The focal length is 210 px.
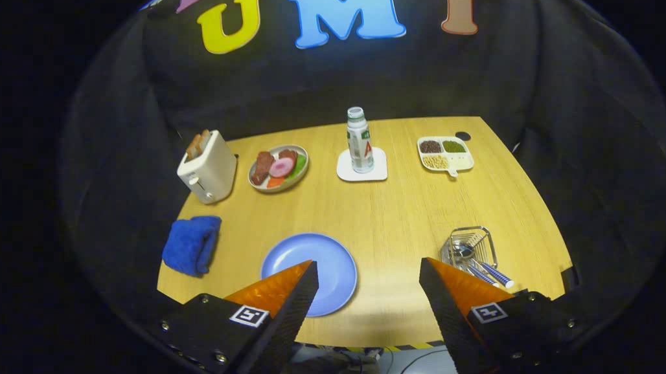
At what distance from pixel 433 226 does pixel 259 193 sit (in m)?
0.484

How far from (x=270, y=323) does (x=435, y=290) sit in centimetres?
9.6

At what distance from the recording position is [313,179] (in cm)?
60.7

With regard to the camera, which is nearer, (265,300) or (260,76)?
(265,300)

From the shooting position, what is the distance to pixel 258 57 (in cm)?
58.8

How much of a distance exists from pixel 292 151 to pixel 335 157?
14.6cm

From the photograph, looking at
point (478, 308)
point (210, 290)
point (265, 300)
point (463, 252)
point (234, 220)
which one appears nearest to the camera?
point (478, 308)

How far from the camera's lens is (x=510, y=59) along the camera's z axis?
40.6 centimetres

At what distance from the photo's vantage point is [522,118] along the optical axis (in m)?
0.582

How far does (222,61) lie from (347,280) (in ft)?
2.981

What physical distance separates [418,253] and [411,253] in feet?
0.043

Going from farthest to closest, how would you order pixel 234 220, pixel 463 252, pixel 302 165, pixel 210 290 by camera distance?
pixel 302 165
pixel 234 220
pixel 210 290
pixel 463 252

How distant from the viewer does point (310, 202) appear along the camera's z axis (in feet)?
1.786

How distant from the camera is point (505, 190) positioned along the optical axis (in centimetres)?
41.7

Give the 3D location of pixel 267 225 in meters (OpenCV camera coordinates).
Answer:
(-0.170, 0.111, 0.517)

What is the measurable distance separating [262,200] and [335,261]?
0.999 ft

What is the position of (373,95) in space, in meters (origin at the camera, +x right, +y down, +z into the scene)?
(0.132, -0.371, 0.675)

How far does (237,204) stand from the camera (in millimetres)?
598

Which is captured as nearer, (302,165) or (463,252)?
(463,252)

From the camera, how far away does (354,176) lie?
0.573 metres

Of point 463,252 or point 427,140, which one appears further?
point 427,140

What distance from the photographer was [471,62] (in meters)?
0.480

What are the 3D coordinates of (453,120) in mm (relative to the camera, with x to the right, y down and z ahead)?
(461, -302, 697)
